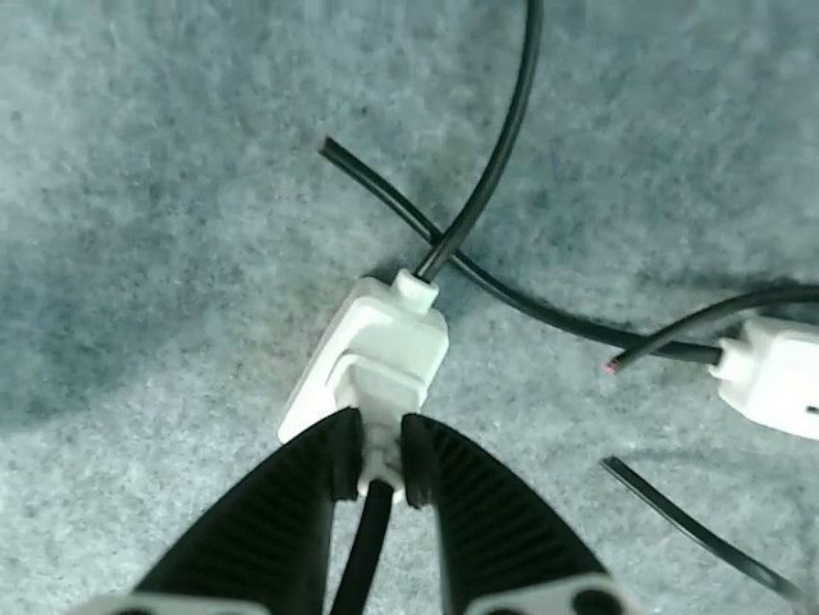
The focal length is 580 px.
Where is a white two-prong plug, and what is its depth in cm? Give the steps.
Position in the image: (376, 359)
Edges: (311, 358), (426, 394)
Apparent size = sqrt((426 - 311)^2 + (394 - 358)^2) = 121 px
Physical size ≈ 3.0 cm
Depth = focal length * physical size / apparent size = 580 * 3.0 / 121 = 14.4 cm
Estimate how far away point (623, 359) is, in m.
0.15
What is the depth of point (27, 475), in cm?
17.3
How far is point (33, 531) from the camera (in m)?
0.18
